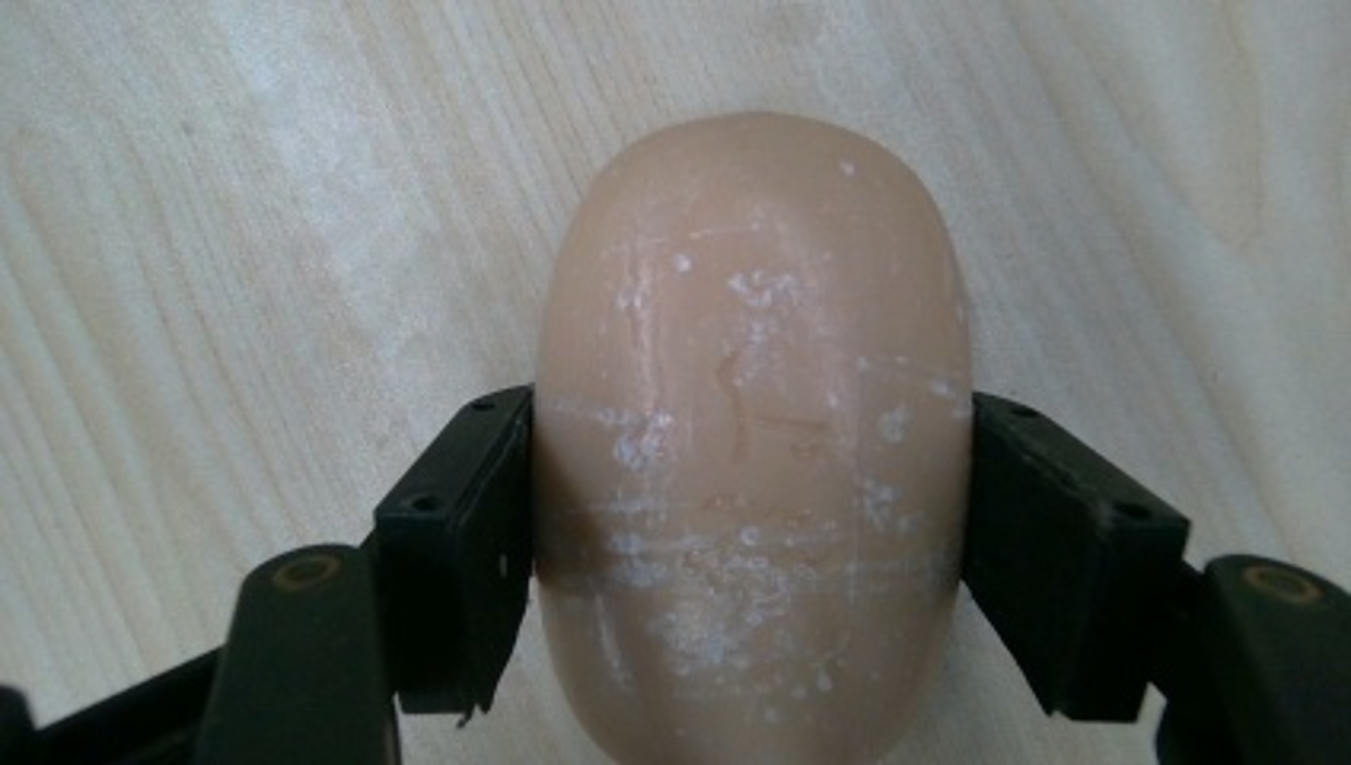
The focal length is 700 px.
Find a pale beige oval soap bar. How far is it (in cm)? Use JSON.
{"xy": [753, 390], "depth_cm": 7.1}
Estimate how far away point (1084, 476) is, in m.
0.07
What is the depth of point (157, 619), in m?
0.11
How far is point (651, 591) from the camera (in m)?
0.07
